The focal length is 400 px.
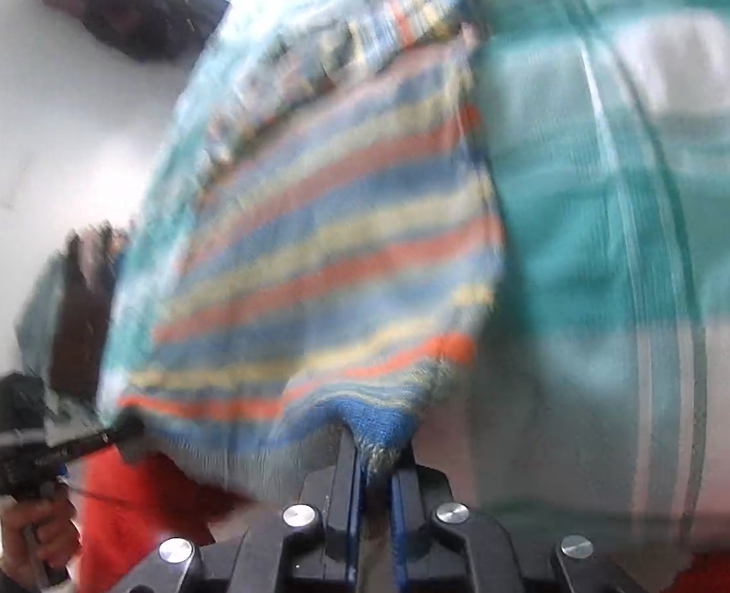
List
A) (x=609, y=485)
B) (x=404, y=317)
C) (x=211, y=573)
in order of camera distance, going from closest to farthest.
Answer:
(x=211, y=573) < (x=609, y=485) < (x=404, y=317)

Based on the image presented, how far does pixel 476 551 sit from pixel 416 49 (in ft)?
1.074

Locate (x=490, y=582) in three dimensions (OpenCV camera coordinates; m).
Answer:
(0.022, 0.050, 0.055)

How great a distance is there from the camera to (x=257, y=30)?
2.108 feet

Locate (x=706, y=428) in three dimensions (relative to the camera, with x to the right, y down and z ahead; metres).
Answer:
(0.115, 0.041, 0.093)

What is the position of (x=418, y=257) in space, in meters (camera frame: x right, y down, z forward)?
(0.029, -0.022, 0.216)

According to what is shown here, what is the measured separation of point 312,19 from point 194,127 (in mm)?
318

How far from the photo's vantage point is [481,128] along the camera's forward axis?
204mm

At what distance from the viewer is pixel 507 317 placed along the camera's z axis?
0.521 ft

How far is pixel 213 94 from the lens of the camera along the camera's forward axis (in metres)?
0.657

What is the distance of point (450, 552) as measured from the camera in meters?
0.071

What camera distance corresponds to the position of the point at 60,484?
0.263m

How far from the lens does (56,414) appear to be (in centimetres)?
128.1

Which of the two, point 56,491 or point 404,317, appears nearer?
point 404,317

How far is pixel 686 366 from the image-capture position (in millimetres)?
107

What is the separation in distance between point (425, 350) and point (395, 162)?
0.448 ft

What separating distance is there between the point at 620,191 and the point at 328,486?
158mm

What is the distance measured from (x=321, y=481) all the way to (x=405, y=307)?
11.2cm

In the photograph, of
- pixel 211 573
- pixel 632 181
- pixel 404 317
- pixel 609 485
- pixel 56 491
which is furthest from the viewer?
pixel 56 491

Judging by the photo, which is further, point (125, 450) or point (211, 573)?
point (125, 450)

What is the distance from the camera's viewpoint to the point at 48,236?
5.008 ft

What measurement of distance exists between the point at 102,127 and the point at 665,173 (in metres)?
2.484

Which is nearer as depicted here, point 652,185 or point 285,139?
point 652,185
